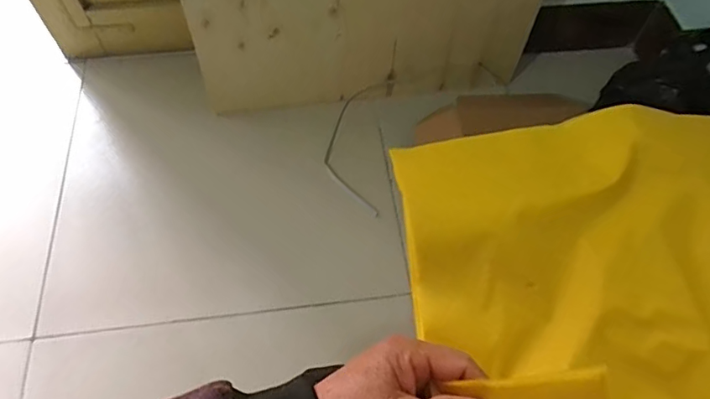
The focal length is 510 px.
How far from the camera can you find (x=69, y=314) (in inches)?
31.80

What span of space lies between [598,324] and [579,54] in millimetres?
947

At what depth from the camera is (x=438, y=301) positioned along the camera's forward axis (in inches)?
13.45

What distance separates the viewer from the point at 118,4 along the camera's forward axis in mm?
1016

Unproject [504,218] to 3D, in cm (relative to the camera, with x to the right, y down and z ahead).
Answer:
(10.6, 1.3, 36.3)

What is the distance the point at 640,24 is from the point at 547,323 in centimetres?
98.8

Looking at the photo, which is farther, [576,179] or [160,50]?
[160,50]

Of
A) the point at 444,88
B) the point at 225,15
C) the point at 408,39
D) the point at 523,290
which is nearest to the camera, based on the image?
the point at 523,290

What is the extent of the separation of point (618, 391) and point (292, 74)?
0.811m

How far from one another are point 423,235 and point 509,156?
108 mm

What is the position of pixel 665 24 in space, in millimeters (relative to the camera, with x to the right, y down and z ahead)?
(610, -344, 1009)

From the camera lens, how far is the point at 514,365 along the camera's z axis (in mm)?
320

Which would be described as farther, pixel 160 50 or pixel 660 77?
pixel 160 50

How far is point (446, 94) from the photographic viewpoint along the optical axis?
106.9cm

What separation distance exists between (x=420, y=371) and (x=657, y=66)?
2.767ft

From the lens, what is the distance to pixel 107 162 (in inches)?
36.80

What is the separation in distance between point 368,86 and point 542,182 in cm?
67.6

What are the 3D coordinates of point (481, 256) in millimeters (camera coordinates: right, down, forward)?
(86, 39, 351)

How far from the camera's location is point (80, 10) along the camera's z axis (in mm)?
993

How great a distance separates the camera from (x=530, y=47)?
1.111 metres

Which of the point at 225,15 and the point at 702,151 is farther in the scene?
the point at 225,15

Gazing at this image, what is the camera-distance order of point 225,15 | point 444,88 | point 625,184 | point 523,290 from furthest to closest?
point 444,88 > point 225,15 > point 625,184 > point 523,290

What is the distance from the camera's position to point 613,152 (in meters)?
0.402
